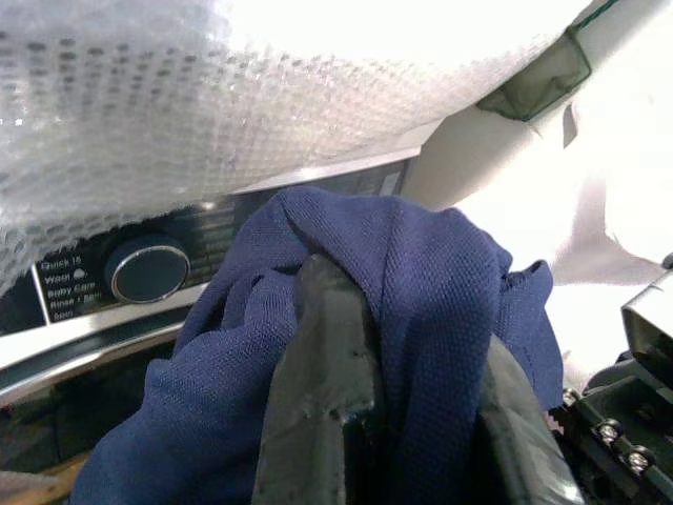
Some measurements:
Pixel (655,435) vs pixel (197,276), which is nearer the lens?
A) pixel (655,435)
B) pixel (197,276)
A
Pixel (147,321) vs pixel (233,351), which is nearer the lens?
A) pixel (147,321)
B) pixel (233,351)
B
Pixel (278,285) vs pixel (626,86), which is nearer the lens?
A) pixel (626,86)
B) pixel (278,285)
B
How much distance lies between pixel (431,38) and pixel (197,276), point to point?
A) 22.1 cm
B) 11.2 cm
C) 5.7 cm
A
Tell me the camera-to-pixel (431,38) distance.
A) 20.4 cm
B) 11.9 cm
A
